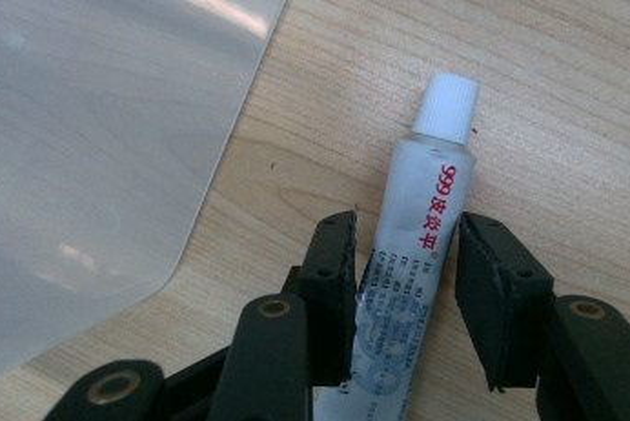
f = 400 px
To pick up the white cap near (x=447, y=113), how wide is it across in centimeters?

1.2 centimeters

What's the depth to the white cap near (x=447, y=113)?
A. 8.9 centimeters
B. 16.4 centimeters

A. 8.9 centimeters

